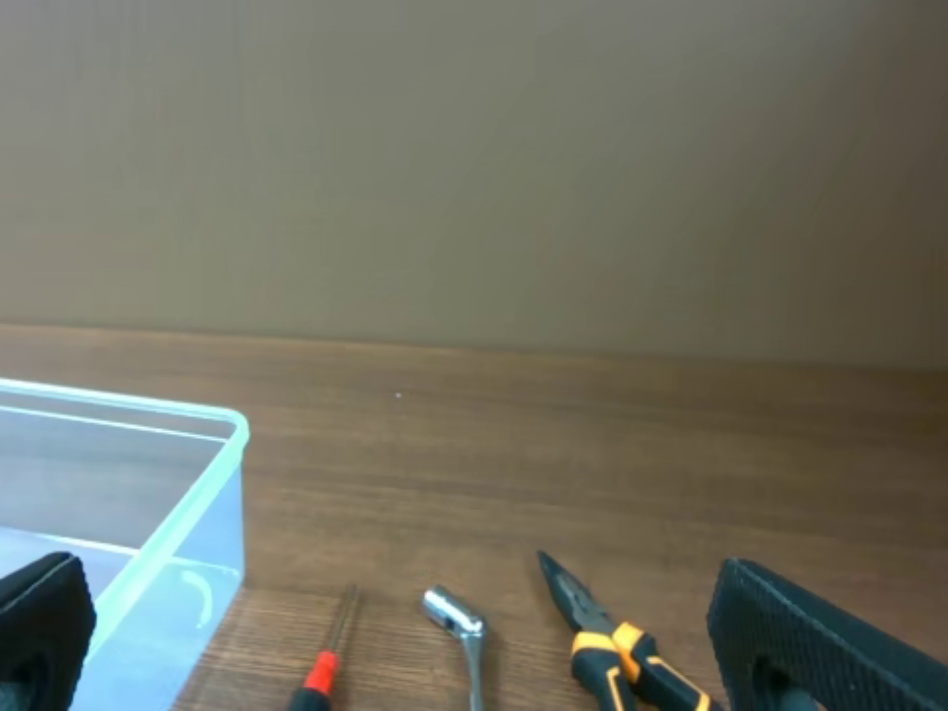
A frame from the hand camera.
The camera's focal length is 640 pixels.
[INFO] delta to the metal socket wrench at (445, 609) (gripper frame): right by 20 mm, down by 178 mm and forward by 167 mm
